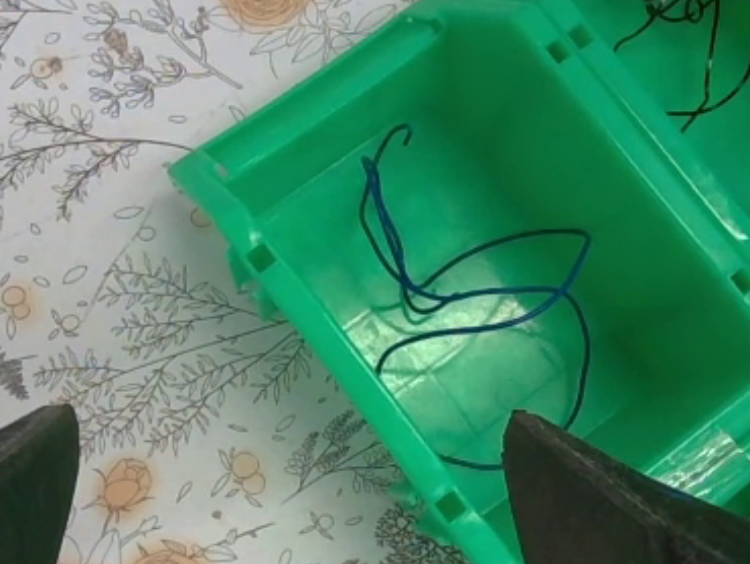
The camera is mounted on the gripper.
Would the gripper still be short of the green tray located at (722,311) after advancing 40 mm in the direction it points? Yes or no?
yes
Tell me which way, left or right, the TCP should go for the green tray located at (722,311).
right
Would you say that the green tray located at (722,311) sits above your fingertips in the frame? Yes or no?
yes
